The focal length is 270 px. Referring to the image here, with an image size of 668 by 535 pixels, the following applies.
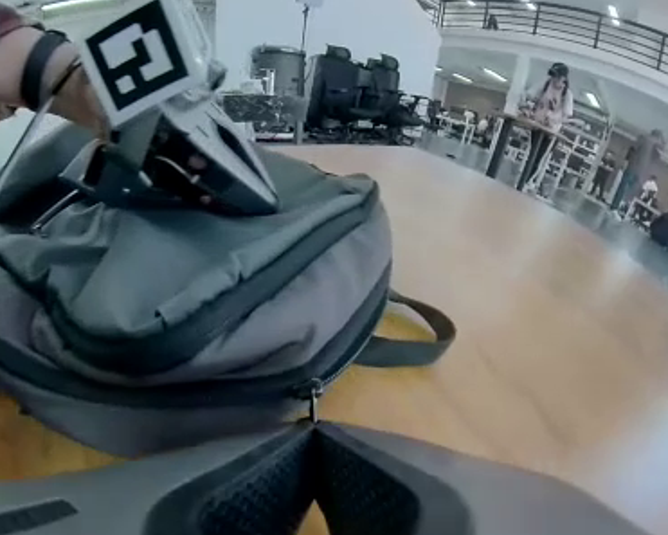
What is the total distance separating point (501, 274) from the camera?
292 millimetres

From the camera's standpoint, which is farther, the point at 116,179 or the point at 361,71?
the point at 361,71

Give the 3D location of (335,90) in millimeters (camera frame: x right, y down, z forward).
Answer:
(41, -2138, 3016)

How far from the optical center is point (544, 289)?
0.921ft

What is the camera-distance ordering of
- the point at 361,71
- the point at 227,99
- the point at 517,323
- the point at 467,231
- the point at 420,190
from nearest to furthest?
the point at 517,323 → the point at 467,231 → the point at 420,190 → the point at 227,99 → the point at 361,71

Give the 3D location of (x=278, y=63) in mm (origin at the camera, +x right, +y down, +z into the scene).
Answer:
(-583, -2262, 2617)

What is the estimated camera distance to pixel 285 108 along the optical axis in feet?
4.977

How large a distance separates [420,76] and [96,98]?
5.700m

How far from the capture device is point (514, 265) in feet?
1.038

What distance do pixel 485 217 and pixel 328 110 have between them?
3234mm

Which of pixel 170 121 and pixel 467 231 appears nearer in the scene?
pixel 170 121

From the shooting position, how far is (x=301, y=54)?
2.650m

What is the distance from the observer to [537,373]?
178 millimetres

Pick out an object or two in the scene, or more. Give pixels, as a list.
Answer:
- bag (188,303)

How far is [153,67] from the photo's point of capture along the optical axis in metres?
0.125

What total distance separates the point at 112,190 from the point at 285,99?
161.7 centimetres

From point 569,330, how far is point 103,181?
0.445m

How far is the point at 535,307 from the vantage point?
0.820 ft
